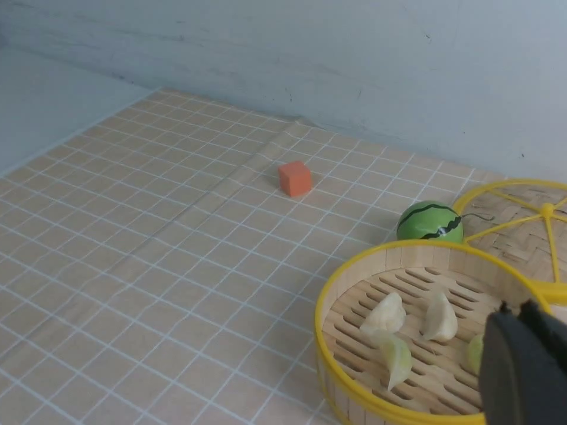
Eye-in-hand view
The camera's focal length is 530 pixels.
What's the depth of the surface at x=309, y=48 in this frame? (Unit: millimeters) Tell me briefly.
The surface at x=309, y=48 sits 883 millimeters from the camera.
dist the surface at x=309, y=48 to the surface at x=346, y=62? (Unit: millimeters) Tell me briefly.
Taking depth into account, the surface at x=309, y=48 and the surface at x=346, y=62 are 72 millimeters apart.
Depth of the surface at x=71, y=194 from the viewer? (Unit: millimeters) Tell me briefly.
The surface at x=71, y=194 sits 872 millimeters from the camera.
